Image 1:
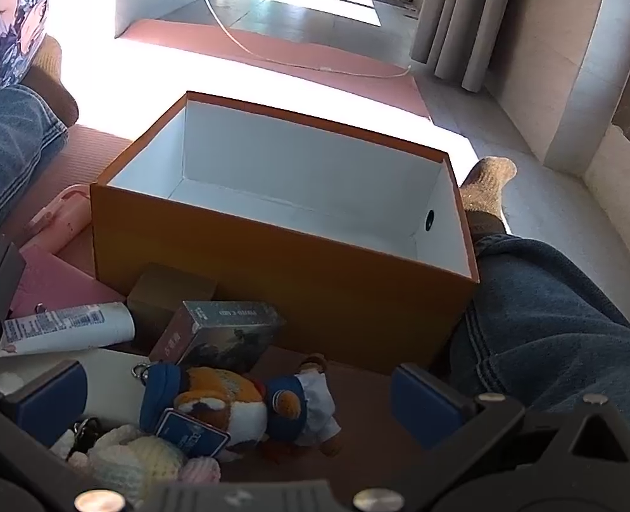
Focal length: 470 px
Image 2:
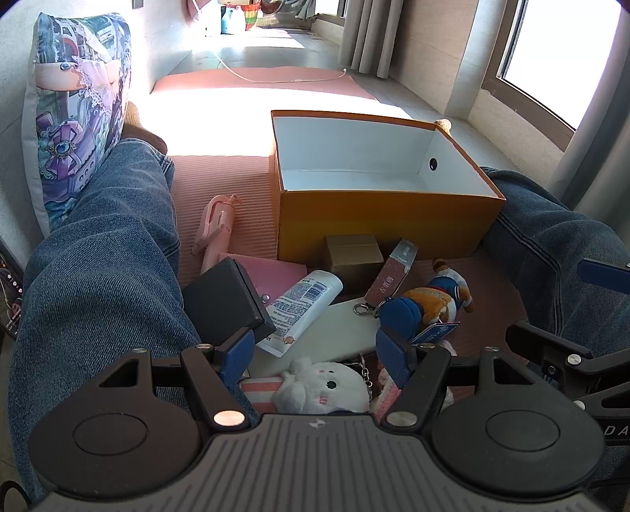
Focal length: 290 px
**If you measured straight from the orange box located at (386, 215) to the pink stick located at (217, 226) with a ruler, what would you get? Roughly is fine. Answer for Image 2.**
I'd say 8in.

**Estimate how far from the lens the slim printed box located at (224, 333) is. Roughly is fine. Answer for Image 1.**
12in or so.

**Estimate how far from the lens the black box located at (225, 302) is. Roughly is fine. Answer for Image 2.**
About 9in.

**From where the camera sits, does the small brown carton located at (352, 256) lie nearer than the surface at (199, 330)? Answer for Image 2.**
nope

